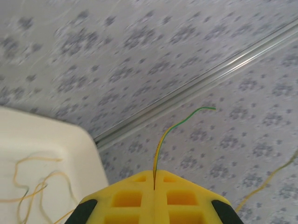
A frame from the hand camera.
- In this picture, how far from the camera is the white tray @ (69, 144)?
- 41.2cm
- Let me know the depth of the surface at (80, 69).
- 27.2cm
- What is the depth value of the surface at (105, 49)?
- 25.7cm
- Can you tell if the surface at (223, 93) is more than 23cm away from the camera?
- Yes
